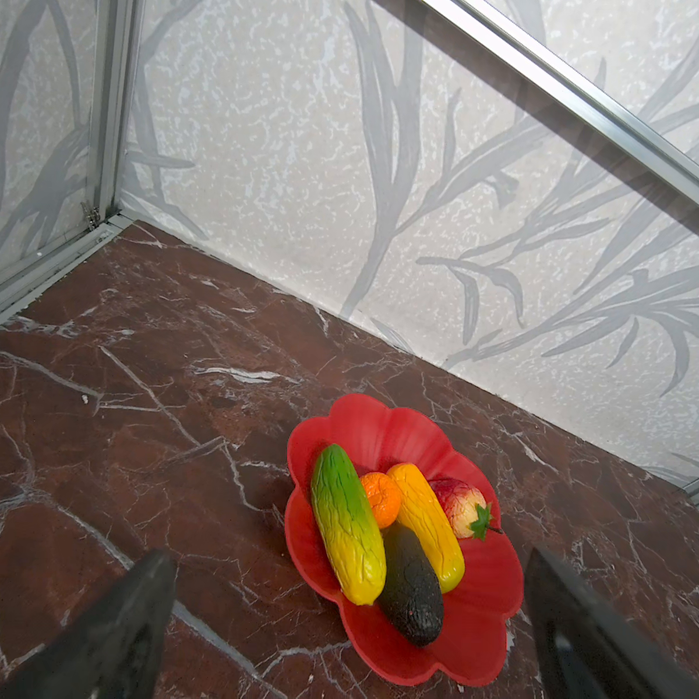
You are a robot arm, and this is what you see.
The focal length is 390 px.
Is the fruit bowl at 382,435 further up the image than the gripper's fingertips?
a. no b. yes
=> b. yes
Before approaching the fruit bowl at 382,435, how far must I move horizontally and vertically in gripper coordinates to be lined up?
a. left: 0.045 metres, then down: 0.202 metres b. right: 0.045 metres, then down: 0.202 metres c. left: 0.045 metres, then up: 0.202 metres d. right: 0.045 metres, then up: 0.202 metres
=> b. right: 0.045 metres, then down: 0.202 metres
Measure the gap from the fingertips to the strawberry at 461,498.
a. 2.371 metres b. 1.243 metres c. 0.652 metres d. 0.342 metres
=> d. 0.342 metres
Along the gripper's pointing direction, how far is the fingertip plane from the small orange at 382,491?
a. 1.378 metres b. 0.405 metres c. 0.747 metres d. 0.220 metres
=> d. 0.220 metres
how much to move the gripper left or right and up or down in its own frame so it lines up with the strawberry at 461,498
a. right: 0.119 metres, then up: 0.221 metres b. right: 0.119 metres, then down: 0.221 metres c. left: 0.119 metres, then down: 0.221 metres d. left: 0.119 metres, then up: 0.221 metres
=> b. right: 0.119 metres, then down: 0.221 metres
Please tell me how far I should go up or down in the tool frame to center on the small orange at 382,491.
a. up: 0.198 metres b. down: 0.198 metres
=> b. down: 0.198 metres
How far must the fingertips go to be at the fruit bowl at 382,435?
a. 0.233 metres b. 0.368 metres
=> b. 0.368 metres
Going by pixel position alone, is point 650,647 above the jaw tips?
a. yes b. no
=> b. no
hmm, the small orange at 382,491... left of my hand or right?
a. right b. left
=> a. right
